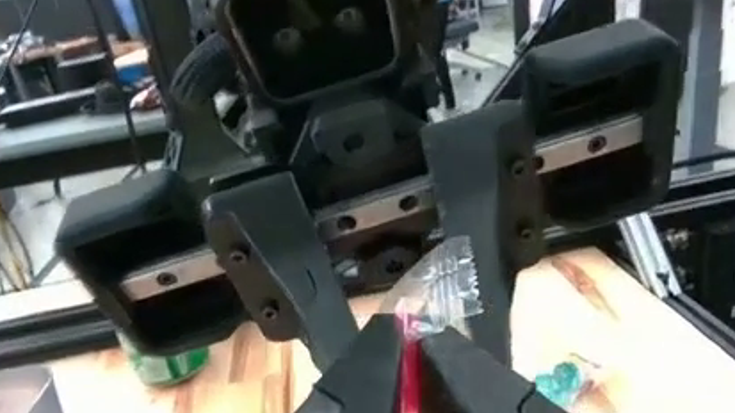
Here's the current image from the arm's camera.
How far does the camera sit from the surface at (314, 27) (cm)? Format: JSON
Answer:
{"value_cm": 16}
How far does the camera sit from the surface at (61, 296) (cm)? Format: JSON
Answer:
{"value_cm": 63}
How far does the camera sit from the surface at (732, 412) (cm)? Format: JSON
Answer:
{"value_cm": 35}
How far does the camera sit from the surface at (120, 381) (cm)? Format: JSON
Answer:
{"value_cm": 48}
